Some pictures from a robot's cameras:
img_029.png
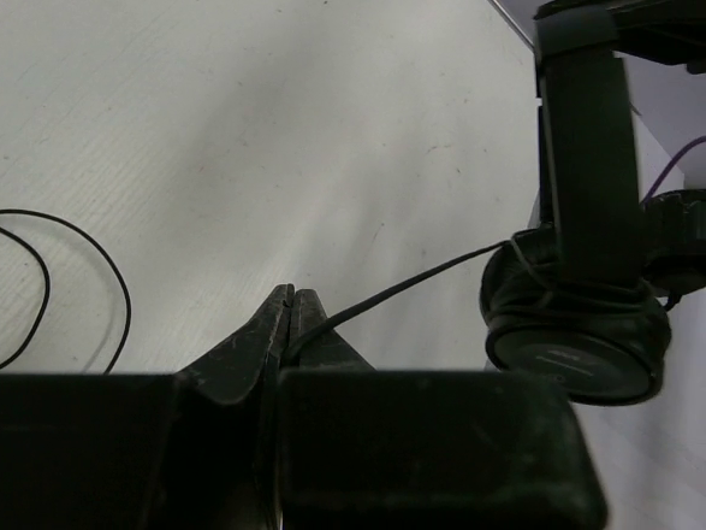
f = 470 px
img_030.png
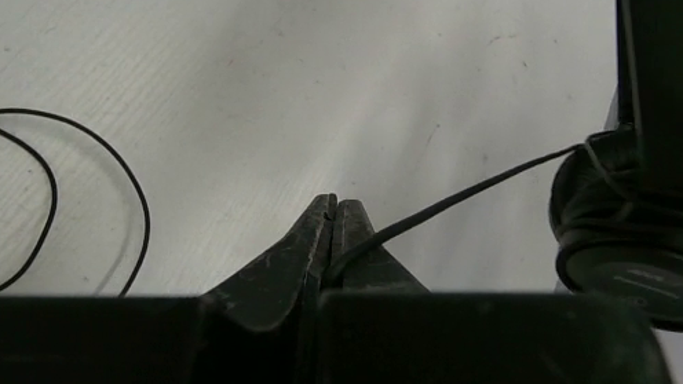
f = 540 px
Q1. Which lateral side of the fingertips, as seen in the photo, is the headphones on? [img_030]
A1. right

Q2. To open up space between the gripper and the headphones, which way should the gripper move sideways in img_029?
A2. left

